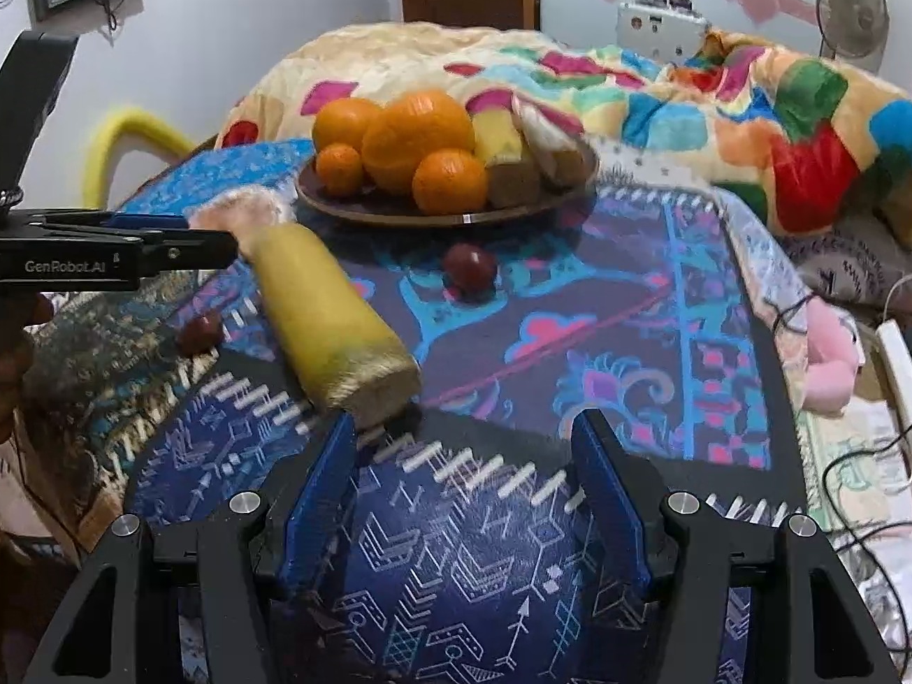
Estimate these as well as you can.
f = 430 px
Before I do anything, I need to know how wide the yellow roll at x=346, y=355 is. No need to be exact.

about 3 cm

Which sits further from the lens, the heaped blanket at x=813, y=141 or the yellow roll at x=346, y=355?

the heaped blanket

